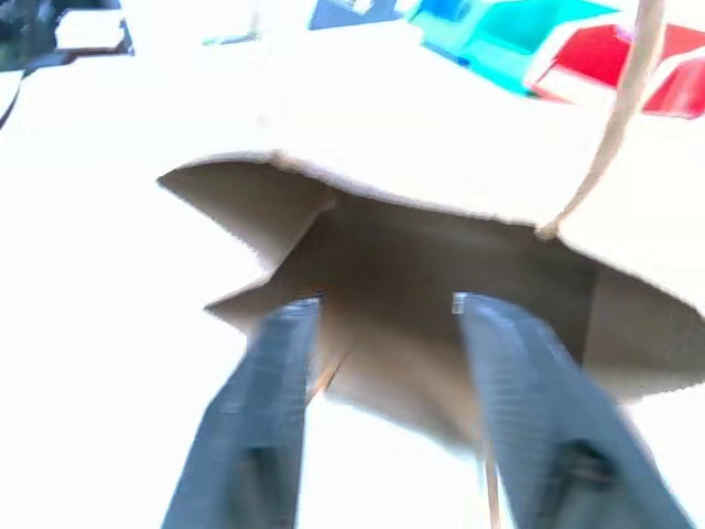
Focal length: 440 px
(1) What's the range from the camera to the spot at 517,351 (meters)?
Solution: 0.072 meters
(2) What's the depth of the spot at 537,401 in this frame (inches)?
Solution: 2.5 inches
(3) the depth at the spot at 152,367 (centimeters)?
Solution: 22.3 centimeters
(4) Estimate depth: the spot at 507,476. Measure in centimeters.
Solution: 7.1 centimeters
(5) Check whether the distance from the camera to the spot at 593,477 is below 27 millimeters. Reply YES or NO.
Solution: NO
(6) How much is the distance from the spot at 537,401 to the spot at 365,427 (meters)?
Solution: 0.151 meters
